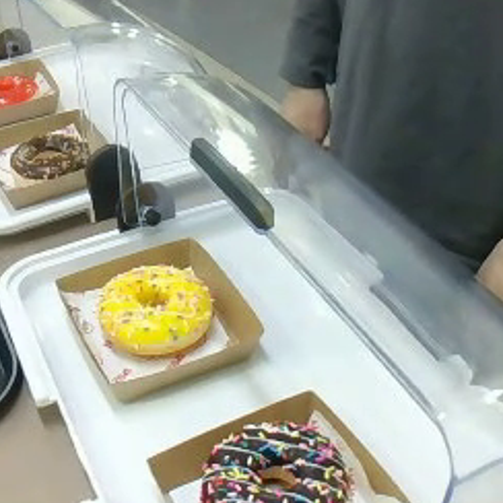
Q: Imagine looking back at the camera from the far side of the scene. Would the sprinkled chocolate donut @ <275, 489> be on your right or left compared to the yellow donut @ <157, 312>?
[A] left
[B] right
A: [A]
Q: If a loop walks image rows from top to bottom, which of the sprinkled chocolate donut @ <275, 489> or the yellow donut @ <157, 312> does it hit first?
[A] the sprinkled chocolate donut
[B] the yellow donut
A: [B]
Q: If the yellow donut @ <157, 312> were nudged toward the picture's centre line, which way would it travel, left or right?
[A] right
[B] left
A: [A]
